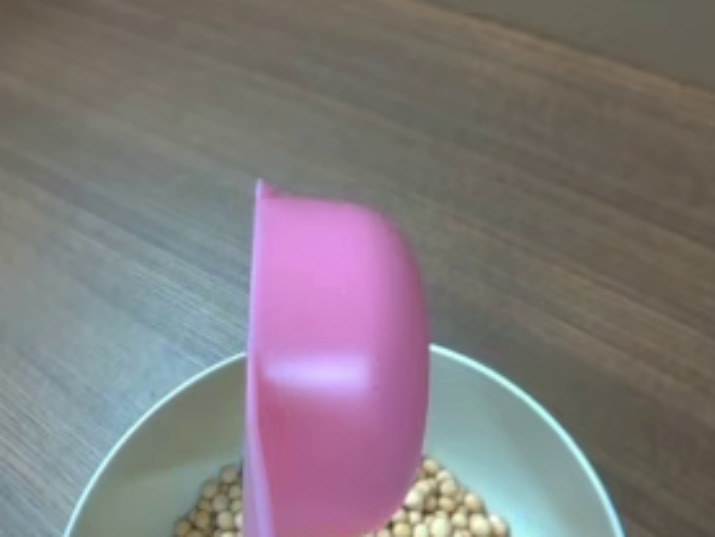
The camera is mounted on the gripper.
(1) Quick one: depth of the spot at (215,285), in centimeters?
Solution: Approx. 43.7 centimeters.
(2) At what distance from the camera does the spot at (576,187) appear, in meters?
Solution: Approx. 0.436 meters.
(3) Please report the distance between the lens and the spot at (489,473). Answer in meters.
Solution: Approx. 0.282 meters.
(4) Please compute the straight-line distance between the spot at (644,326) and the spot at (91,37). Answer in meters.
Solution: Approx. 0.429 meters.
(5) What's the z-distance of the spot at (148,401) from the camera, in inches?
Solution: Approx. 15.7 inches.
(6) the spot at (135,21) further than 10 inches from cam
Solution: Yep.
